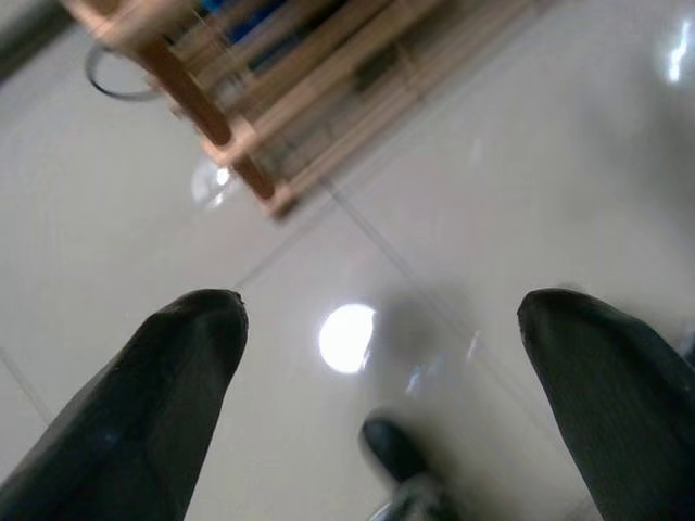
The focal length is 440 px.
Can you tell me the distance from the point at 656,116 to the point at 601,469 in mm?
988

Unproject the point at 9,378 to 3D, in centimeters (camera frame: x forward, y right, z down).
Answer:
(78.0, -60.9, 20.8)

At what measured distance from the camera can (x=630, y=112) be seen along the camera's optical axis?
0.838 metres

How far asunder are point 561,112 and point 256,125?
0.635 meters

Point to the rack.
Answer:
(244, 34)

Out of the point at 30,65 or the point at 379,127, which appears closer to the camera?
the point at 379,127

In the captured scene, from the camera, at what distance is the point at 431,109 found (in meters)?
0.723

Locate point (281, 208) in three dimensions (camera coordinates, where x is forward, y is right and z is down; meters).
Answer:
(0.720, -0.114, -0.085)

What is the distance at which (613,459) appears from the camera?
7.2 centimetres

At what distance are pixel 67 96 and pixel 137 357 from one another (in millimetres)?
995

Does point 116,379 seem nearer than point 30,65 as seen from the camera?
Yes

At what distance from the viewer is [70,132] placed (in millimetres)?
840

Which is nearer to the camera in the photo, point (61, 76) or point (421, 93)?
point (421, 93)

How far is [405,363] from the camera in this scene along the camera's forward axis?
0.665 meters

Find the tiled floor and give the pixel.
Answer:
(456, 216)

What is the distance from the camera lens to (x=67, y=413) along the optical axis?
0.061m

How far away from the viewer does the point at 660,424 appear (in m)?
0.061

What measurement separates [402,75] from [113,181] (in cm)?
55.8

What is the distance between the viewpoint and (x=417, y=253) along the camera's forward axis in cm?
68.9
